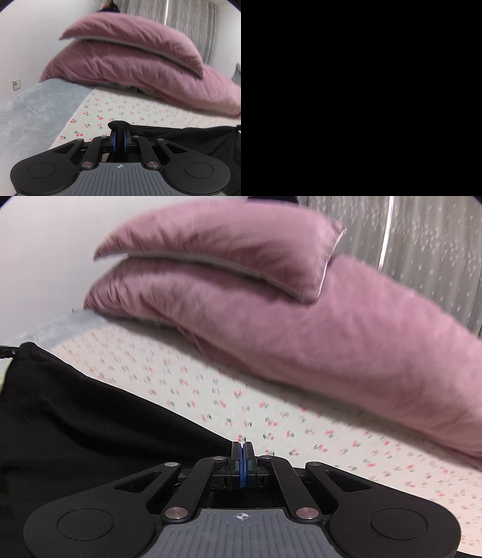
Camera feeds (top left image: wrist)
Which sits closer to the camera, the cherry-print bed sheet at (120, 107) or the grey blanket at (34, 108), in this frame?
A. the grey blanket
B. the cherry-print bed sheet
A
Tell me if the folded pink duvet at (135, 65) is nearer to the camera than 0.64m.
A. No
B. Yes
B
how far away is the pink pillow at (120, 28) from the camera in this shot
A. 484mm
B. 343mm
B
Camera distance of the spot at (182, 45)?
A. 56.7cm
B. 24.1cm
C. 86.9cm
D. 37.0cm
D
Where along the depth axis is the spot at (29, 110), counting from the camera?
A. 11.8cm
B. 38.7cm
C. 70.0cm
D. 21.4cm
D
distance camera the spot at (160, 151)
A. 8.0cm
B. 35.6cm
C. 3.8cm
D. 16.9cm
A
